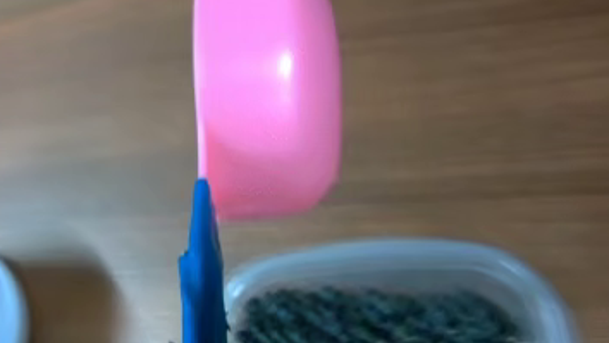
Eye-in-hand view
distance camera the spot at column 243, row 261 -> 36.5 cm.
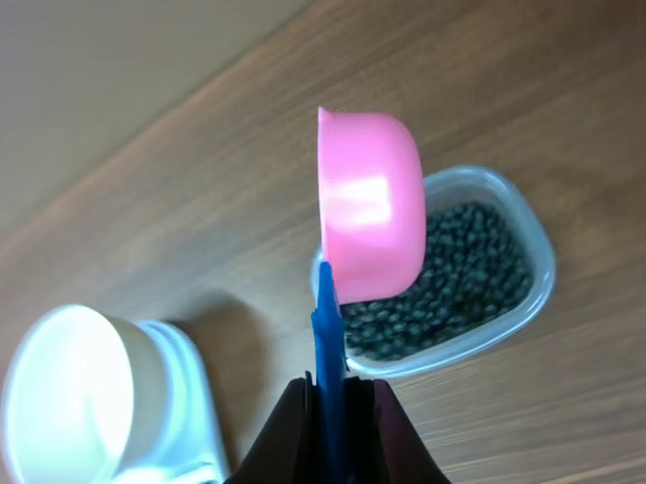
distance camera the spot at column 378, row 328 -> 30.7 cm.
